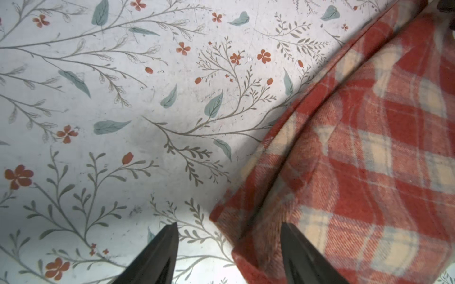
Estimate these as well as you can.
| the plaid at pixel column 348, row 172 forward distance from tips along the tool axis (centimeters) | 6.7 |
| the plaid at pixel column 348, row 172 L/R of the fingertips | right |
